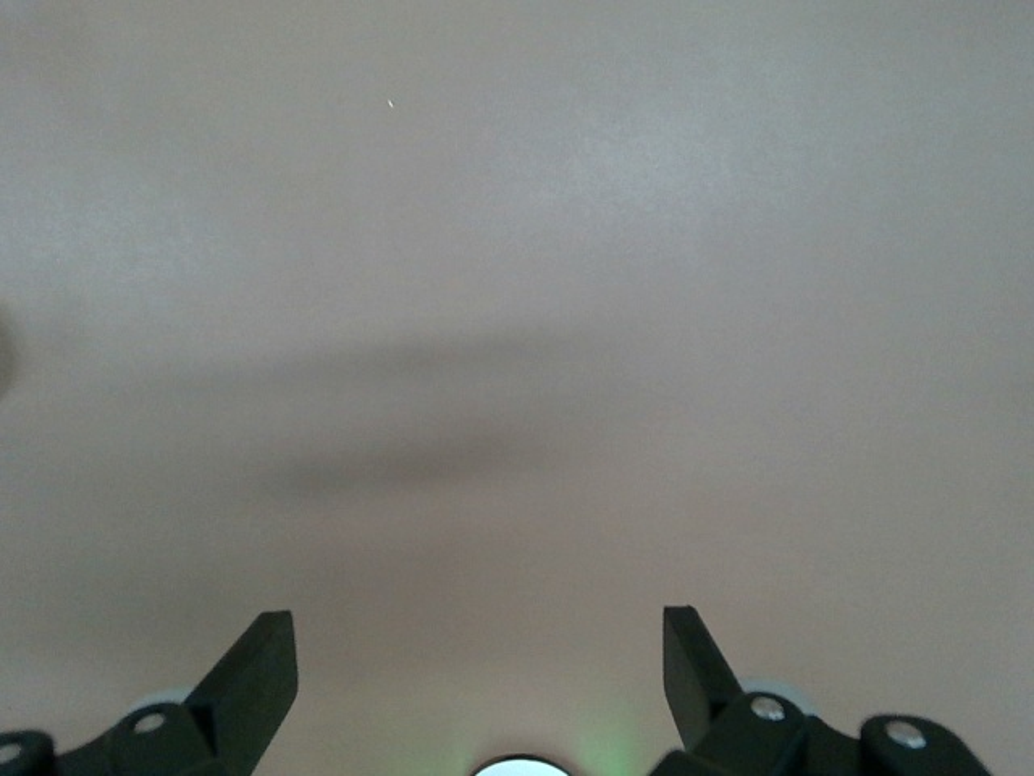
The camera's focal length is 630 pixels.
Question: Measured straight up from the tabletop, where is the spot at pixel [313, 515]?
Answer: 0.000 m.

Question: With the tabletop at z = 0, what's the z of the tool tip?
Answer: 0.433 m.

